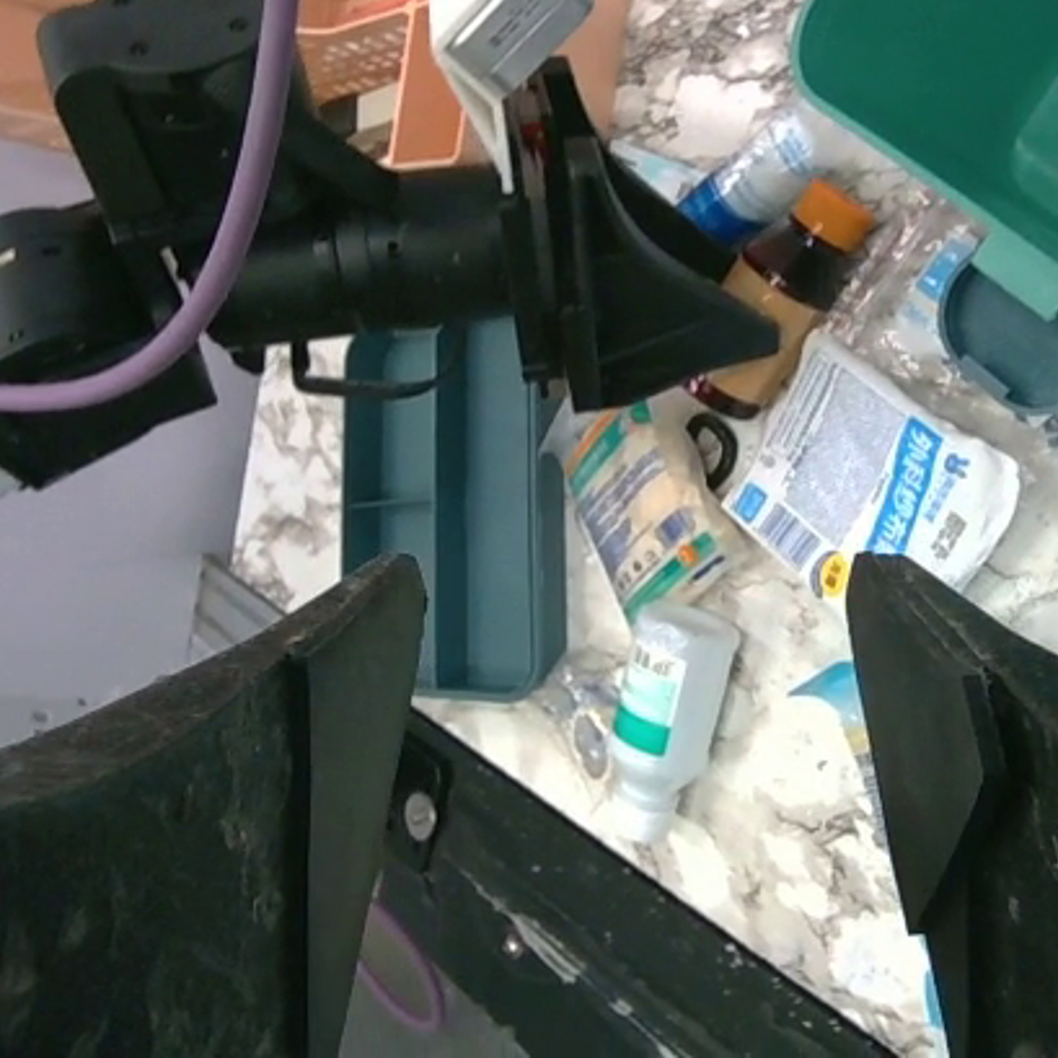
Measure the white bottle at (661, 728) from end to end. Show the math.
Real span ≈ 10.4 cm
Edges: (632, 840), (693, 608)
Apparent span = √((693 − 632)² + (840 − 608)²) = 240 px
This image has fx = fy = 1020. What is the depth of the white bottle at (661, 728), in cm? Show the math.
Depth = focal length × real span ÷ apparent span = 1020 × 10.4 ÷ 240 = 44.2 cm
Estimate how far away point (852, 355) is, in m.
0.396
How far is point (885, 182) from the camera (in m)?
0.415
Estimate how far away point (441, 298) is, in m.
0.351
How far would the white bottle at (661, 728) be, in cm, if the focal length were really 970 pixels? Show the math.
Depth = focal length × real span ÷ apparent span = 970 × 10.4 ÷ 240 = 42.0 cm
